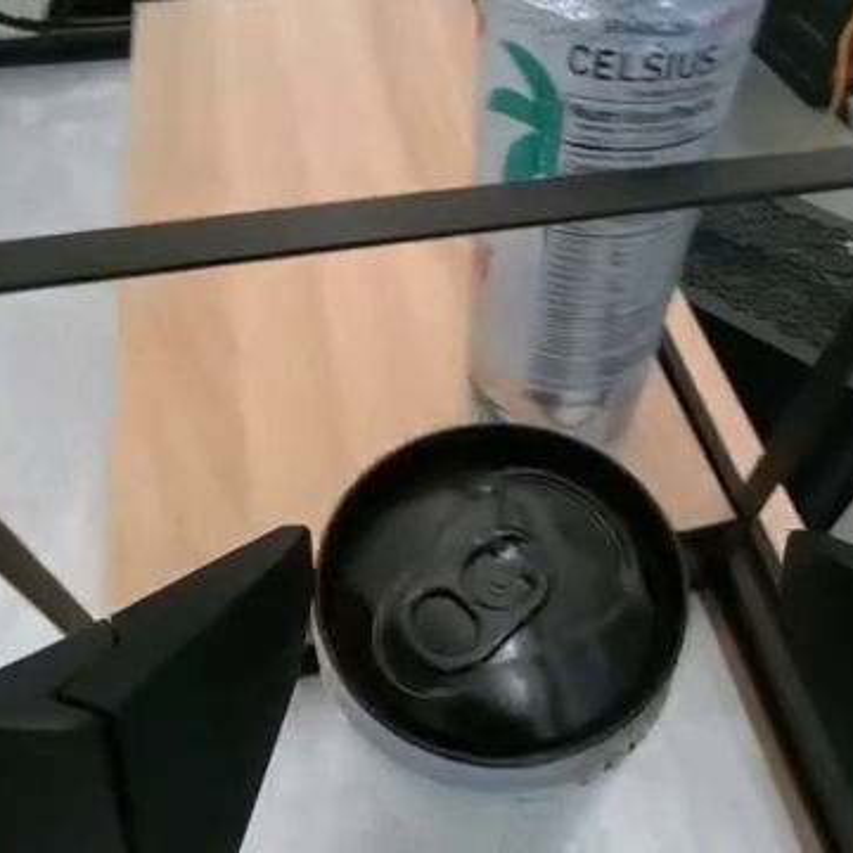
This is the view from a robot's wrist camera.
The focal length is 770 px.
Only counting the approach direction, the thin black upright bracket seen at (354, 226) is forward of the fingertip plane by 1.2in.
The side of the gripper that the thin black upright bracket seen at (354, 226) is on is the left.
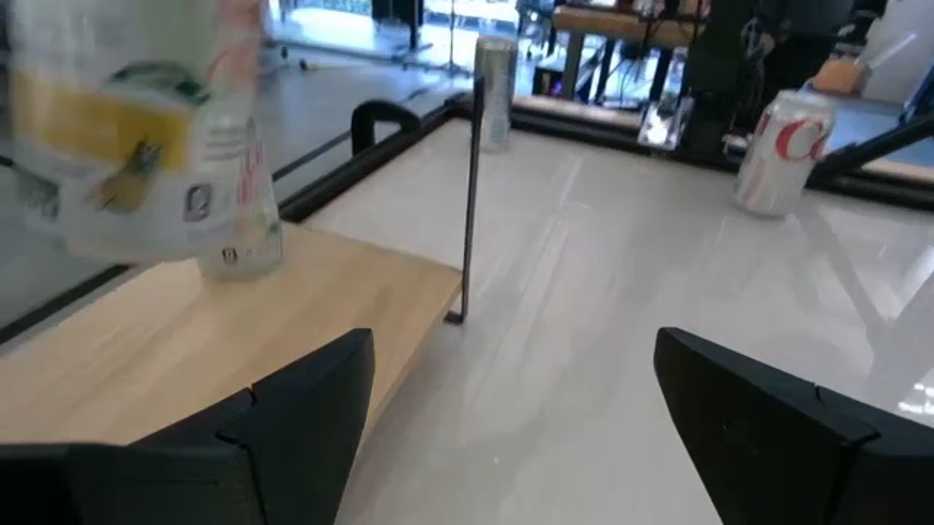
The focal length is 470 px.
Only counting the approach direction, the black frame post seen at (470, 204) is forward of the fingertip plane by 8.0in.
The side of the gripper that the pale wooden board seen at (191, 350) is on is the left.
